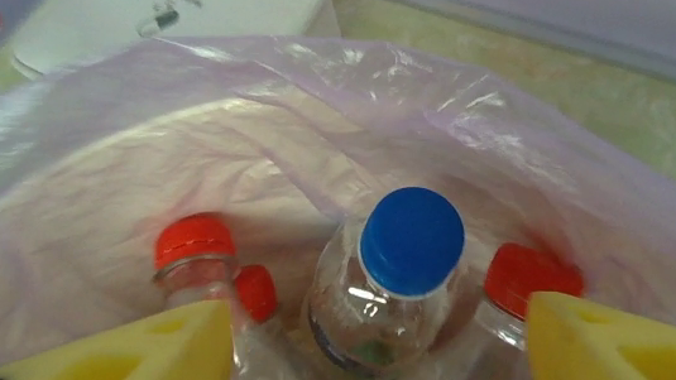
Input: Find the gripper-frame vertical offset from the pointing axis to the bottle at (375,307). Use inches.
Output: Move the gripper 2.2in down.
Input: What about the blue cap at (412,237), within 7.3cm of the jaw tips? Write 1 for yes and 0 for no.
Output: 1
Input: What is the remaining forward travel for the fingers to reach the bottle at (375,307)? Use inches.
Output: Around 2.3in to go.
